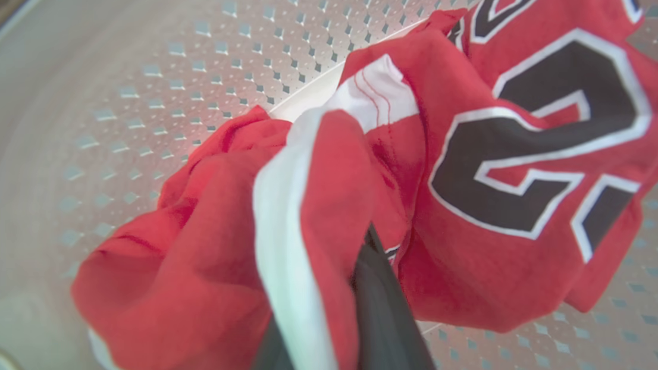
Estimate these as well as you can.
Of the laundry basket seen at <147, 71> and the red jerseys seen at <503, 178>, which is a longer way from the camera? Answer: laundry basket
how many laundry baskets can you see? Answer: there is one laundry basket.
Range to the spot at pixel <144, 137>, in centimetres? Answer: 12.4
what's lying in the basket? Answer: red sports clothing with white trim is in the basket.
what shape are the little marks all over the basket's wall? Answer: they're small diamond shapes.
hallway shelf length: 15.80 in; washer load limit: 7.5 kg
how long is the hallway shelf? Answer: the hallway shelf is 15.80 in long.
